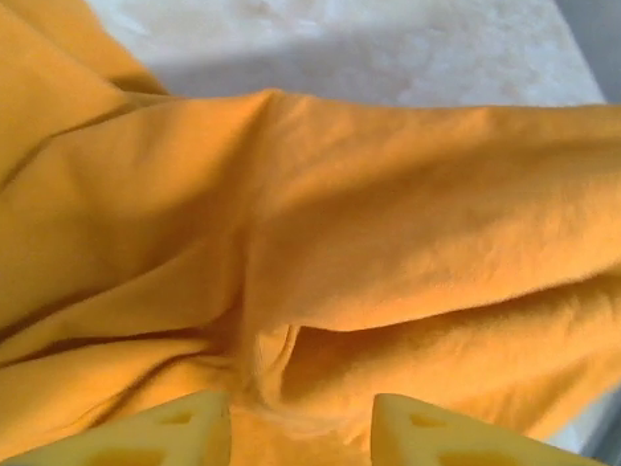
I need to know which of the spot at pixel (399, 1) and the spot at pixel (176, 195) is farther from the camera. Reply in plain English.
The spot at pixel (399, 1) is more distant.

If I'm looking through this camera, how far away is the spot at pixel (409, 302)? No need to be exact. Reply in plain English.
Its depth is about 133 millimetres.

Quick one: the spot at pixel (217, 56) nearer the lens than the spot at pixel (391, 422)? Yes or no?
no

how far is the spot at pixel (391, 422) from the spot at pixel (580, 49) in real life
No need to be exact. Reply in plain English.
That's roughly 590 millimetres.

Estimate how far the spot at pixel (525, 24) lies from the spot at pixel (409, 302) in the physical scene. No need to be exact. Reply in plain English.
Straight line: 455 millimetres.

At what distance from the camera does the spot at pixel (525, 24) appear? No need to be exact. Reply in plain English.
Its depth is about 493 millimetres.

